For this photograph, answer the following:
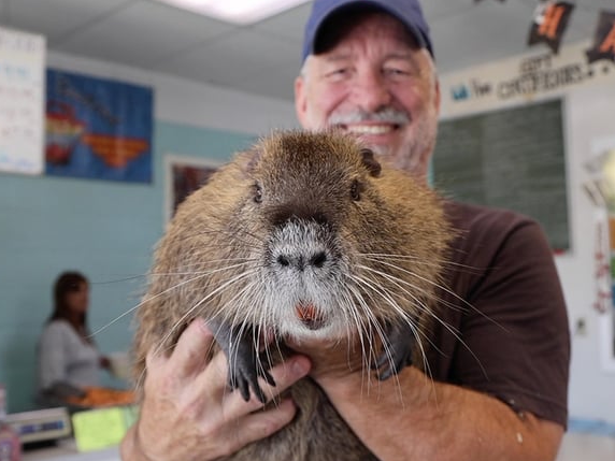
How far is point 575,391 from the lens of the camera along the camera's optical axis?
16.4 ft

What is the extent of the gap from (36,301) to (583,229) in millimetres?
4293

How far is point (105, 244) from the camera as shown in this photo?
5824mm

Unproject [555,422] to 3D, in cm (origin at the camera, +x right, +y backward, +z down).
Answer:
(43, -115, 34)

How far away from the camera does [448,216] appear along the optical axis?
1.27 meters

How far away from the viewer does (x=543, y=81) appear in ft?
17.5

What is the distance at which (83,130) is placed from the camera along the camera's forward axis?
18.6ft

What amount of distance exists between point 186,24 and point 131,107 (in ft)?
4.56

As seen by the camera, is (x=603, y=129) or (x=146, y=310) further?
(x=603, y=129)

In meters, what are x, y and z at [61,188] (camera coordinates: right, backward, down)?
(-2.00, -5.56, -0.34)

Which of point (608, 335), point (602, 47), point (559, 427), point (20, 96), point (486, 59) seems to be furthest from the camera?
point (486, 59)

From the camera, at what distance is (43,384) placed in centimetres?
478

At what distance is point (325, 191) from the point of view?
2.99 feet

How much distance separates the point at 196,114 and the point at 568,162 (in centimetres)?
341

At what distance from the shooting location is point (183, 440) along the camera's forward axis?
42.2 inches

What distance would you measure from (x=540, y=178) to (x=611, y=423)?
1935 millimetres

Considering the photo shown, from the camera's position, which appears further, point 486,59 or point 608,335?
point 486,59

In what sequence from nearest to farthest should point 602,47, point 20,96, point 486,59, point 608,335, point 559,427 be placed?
point 559,427 → point 20,96 → point 602,47 → point 608,335 → point 486,59

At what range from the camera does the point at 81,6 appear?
4.54 metres

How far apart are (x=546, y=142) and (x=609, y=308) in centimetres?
145

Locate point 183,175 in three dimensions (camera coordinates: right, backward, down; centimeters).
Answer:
(-117, -640, -52)

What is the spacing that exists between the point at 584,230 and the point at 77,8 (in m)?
3.98

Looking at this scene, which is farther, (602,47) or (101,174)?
(101,174)
